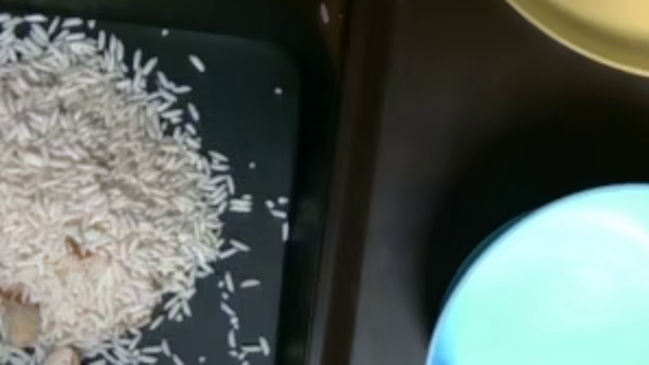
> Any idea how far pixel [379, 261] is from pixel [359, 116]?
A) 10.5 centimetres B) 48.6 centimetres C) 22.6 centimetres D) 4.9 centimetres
D) 4.9 centimetres
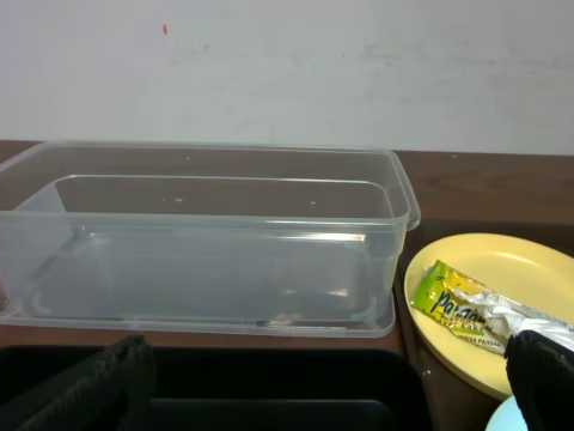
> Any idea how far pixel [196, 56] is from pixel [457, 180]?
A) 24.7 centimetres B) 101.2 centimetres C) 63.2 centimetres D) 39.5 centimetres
D) 39.5 centimetres
